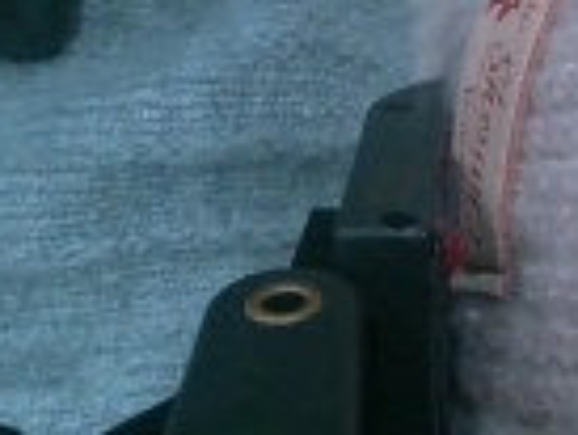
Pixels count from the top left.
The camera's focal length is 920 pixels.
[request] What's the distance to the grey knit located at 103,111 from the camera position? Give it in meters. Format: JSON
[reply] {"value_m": 0.117}
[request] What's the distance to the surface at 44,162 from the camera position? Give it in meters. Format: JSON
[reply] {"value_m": 0.116}
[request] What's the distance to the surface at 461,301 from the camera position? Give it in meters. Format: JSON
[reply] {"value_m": 0.085}
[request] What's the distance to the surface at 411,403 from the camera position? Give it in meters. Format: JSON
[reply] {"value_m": 0.079}
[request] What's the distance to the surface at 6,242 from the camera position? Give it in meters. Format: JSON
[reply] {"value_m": 0.116}
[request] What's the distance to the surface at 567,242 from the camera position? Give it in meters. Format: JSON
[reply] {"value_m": 0.077}
